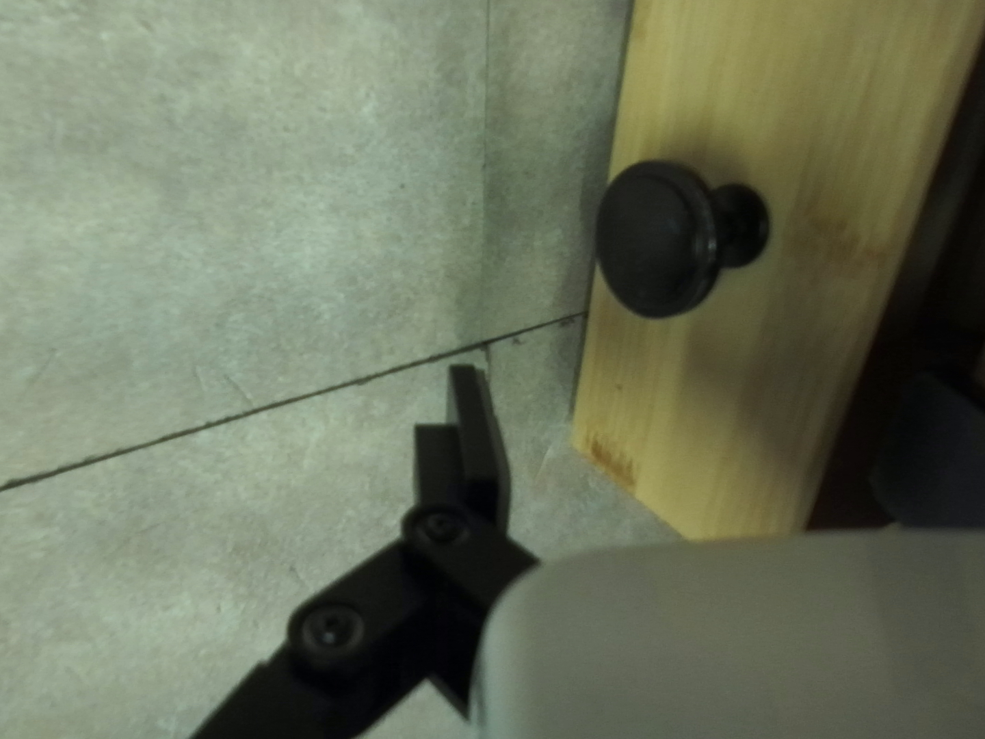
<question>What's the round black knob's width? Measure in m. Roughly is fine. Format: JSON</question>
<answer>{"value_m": 0.03}</answer>
